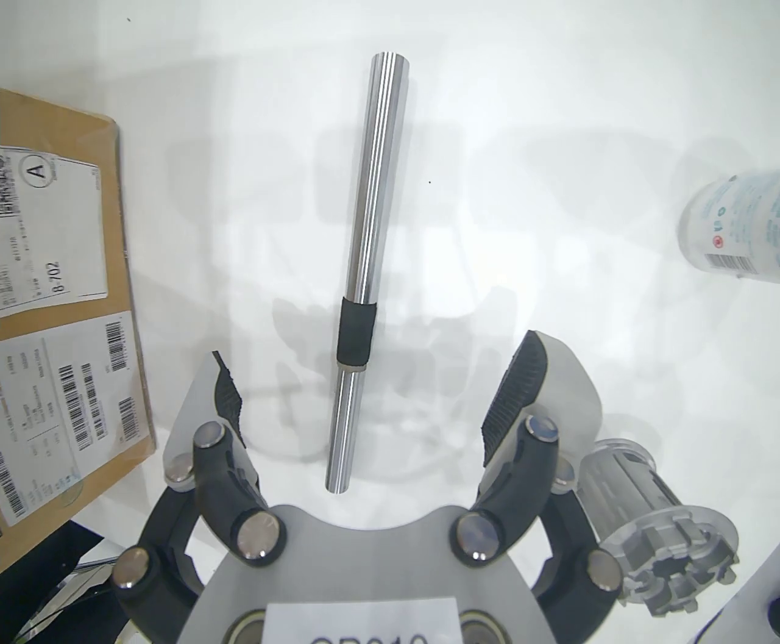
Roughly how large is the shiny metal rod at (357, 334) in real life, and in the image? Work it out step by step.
Actual size ≈ 23.0 cm
Endpoints: (338, 493), (392, 53)
Size in the image = √((392 - 338)² + (493 - 53)²) = 443 px
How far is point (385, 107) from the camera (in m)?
0.122
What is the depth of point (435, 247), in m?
0.144
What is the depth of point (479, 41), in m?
0.115
